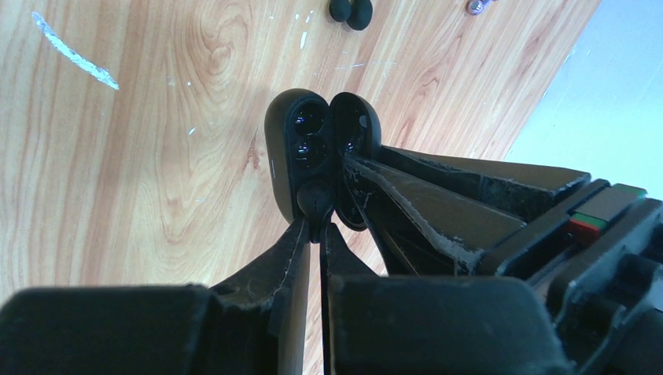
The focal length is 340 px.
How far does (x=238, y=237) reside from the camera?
0.781 feet

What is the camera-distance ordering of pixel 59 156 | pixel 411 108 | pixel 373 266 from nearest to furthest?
1. pixel 59 156
2. pixel 411 108
3. pixel 373 266

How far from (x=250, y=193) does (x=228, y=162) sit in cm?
3.2

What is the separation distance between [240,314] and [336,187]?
0.364ft

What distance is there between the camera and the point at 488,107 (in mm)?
411

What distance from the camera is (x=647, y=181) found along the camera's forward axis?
0.460 meters

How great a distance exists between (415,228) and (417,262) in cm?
1.2

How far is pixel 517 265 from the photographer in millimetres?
74

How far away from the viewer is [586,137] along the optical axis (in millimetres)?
501

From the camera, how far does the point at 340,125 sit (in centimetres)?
14.4

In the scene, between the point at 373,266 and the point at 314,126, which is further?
the point at 373,266

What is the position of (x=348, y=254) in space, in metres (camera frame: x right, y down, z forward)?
(0.005, 0.020, 0.100)

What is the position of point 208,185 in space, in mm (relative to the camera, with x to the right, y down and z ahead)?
(-72, -1, 198)

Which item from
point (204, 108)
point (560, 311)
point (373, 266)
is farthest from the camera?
point (373, 266)

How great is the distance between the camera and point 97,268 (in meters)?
0.177

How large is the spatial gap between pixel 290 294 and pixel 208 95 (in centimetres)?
12.0

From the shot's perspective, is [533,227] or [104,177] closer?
[533,227]

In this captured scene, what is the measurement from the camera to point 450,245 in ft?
0.264

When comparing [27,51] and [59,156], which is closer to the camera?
[27,51]

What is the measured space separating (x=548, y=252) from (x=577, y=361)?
2.4cm

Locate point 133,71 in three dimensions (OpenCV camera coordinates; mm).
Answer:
(-84, -49, 140)

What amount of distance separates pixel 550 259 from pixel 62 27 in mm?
171

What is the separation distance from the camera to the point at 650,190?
0.459 meters
